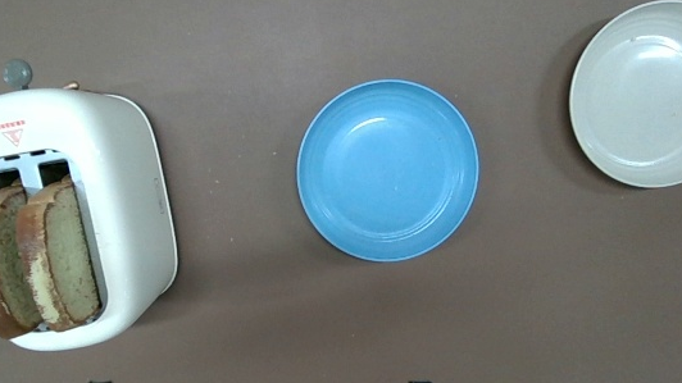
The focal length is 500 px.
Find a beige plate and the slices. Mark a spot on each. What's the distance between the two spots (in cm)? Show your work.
Beige plate: at (639, 92), depth: about 54.7 cm
Slices: at (32, 255), depth: about 33.9 cm
Difference across the image: about 58.5 cm
Depth difference = 54.7 - 33.9 = 20.8 cm
Distance = sqrt(difference across the image^2 + depth difference^2) = sqrt(58.5^2 + 20.8^2) = 62.1 cm
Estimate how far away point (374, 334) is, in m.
0.593
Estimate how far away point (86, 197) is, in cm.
40.9
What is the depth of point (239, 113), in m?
0.557
